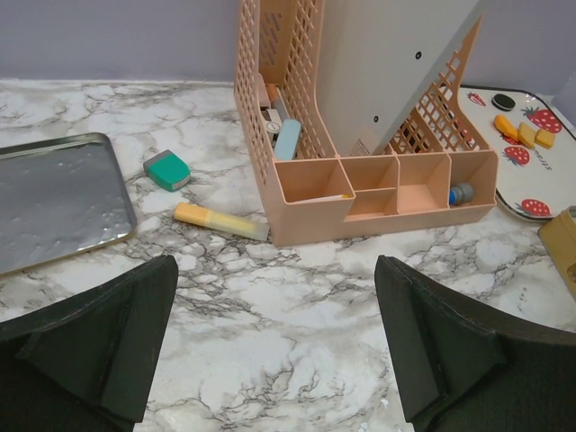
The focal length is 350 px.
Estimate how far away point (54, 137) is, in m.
0.488
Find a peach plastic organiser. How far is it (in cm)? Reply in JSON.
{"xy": [397, 189], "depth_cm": 45.4}
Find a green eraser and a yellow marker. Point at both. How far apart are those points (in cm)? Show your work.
Green eraser: at (166, 170), depth: about 46.3 cm
Yellow marker: at (191, 213), depth: about 43.2 cm
Difference in the image plane: about 7.1 cm
Depth difference = 46.3 - 43.2 = 3.1 cm
Straight-line distance = sqrt(difference in the image plane^2 + depth difference^2) = sqrt(7.1^2 + 3.1^2) = 7.7 cm
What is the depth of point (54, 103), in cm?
52.6
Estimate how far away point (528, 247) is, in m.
0.521
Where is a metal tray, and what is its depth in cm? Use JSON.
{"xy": [65, 200], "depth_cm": 43.0}
